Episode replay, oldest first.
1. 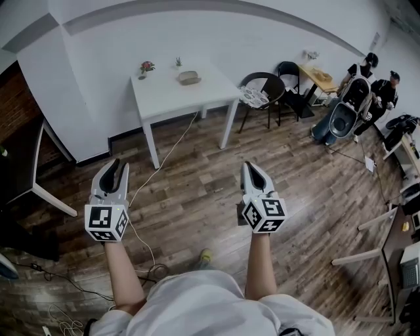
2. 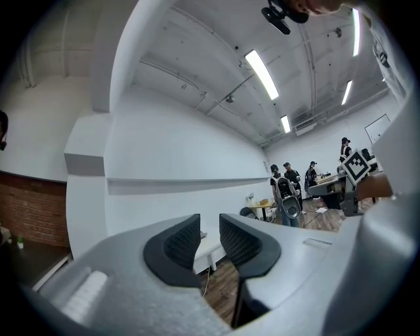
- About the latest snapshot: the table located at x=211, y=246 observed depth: 0.8 m
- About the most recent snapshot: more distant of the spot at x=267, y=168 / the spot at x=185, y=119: the spot at x=267, y=168
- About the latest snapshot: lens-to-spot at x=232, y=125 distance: 2.9 m
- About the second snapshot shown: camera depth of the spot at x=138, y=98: 1.2 m
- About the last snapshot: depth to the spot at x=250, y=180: 3.0 m
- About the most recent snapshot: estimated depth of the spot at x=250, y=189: 2.8 m
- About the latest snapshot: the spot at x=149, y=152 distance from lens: 1.1 m
